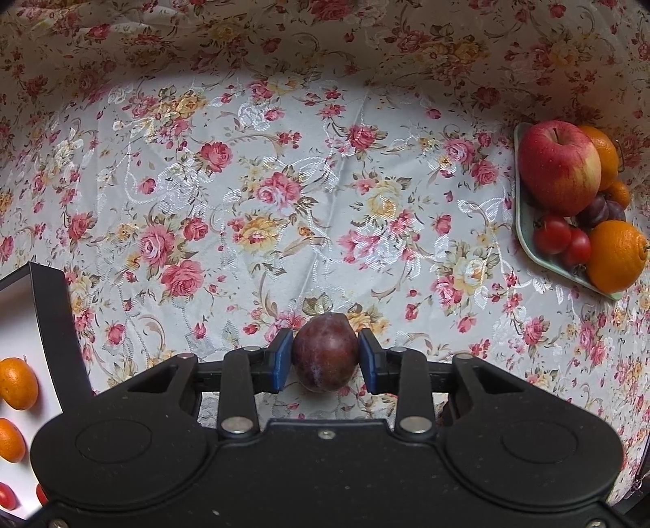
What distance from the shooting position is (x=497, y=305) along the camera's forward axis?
19.1 centimetres

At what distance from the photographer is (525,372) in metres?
0.183

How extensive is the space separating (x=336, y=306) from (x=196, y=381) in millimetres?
104

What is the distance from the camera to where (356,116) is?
205 mm

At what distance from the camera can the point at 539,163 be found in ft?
0.556

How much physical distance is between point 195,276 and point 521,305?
228mm

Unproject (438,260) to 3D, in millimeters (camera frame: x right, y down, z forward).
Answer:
(73, -2, 192)

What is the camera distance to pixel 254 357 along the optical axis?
0.105 meters

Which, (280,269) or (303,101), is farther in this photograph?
(303,101)

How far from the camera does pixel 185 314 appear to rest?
168 mm

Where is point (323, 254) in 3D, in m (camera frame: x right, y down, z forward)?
(-0.003, -0.006, 0.184)

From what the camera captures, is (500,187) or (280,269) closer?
(280,269)

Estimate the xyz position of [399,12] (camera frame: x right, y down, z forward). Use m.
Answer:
(0.051, -0.180, 0.157)

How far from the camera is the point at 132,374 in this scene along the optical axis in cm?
15.5

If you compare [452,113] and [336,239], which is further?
[452,113]

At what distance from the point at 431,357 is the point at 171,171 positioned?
21.4 cm

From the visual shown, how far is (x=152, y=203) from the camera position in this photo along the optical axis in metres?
0.179

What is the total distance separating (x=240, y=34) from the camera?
0.188 metres

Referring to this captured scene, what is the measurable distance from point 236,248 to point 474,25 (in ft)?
0.768

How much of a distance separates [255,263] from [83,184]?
0.532 feet

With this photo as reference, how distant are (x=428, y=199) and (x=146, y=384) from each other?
194 mm
